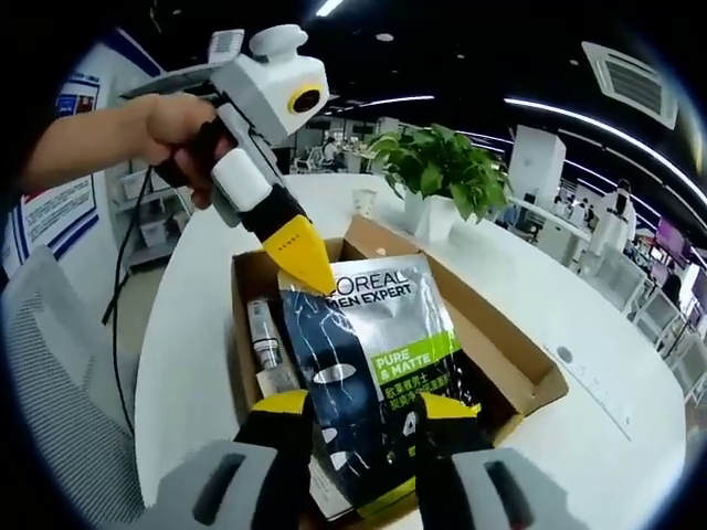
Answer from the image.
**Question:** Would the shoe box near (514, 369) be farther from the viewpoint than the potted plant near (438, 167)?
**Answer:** no

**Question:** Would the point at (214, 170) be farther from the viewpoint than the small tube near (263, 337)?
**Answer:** no

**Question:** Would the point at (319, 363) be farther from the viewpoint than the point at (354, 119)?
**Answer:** no

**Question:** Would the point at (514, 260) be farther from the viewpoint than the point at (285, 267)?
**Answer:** yes

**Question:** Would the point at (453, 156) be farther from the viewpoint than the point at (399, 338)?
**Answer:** yes

